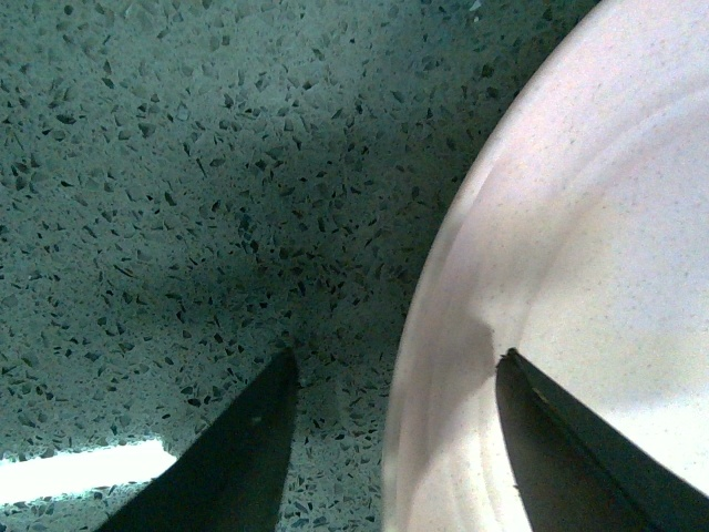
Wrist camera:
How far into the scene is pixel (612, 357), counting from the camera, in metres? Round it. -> approximately 0.11 m
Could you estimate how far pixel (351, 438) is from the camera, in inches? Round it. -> approximately 4 in
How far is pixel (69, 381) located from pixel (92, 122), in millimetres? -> approximately 56 mm
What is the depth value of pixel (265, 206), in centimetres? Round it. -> approximately 10 cm
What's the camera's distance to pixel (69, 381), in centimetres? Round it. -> approximately 10 cm
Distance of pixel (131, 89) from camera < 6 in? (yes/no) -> yes
